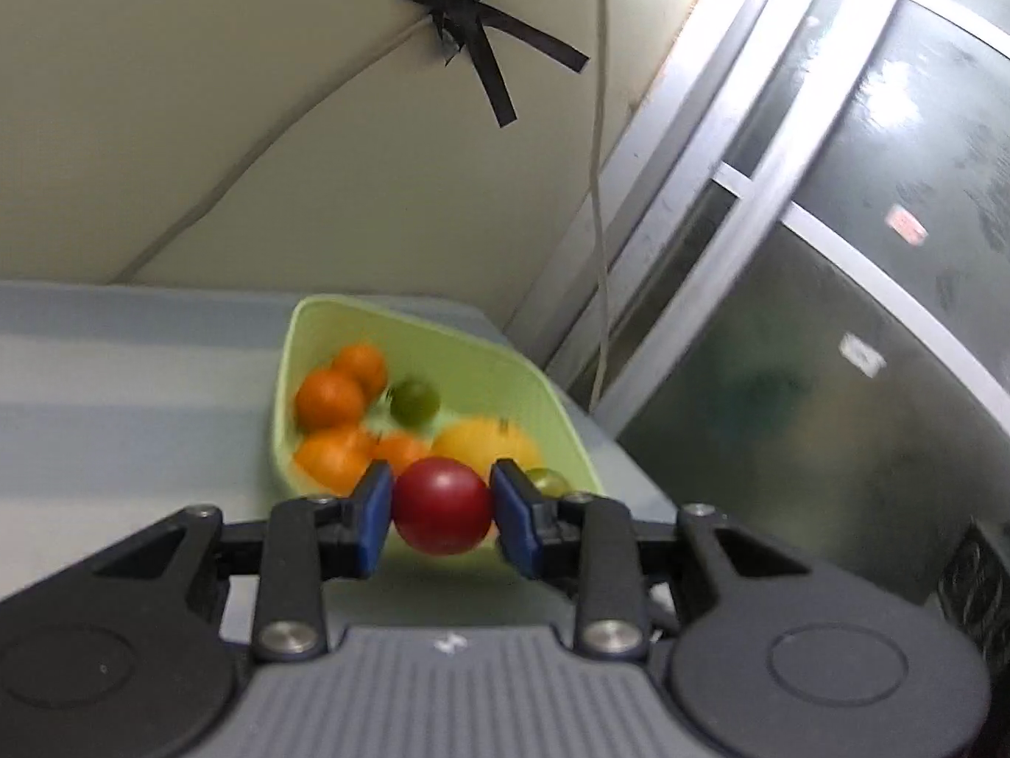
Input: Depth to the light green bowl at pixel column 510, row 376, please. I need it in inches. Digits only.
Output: 14.8
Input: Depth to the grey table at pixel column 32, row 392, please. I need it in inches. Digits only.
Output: 8.9
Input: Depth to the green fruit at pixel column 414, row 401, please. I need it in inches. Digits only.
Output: 13.3
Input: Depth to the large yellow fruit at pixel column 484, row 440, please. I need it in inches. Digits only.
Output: 10.7
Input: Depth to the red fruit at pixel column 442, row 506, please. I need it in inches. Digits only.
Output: 5.3
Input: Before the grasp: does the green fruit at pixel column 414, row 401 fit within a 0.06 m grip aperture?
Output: Yes
